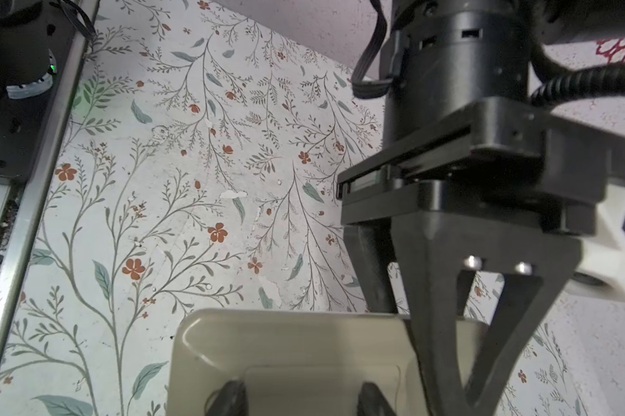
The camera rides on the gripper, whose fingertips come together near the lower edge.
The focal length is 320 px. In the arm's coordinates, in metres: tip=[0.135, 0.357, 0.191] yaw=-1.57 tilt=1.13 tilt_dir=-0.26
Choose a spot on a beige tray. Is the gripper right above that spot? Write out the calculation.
Beige tray: at (306, 361)
Where the gripper would land: (285, 403)
Error right in the picture ≈ 0.005 m
Error up in the picture ≈ 0.011 m
Picture right, in the arm's axes = (cos(yaw), sin(yaw)) = (cos(-1.57), sin(-1.57)) = (0.001, -1.000)
Picture up, in the arm's axes = (-sin(yaw), cos(yaw)) = (1.000, 0.001)
Move = error right * picture right + error up * picture up = 0.005 * (0.001, -1.000) + 0.011 * (1.000, 0.001) = (0.011, -0.005) m
New position = tip + move = (0.135, 0.357) + (0.011, -0.005) = (0.146, 0.352) m
Distance to move = sqrt(0.011^2 + (-0.005)^2) = 0.012 m
Lined up (within 0.02 m)? 0.012 < 0.02, so yes
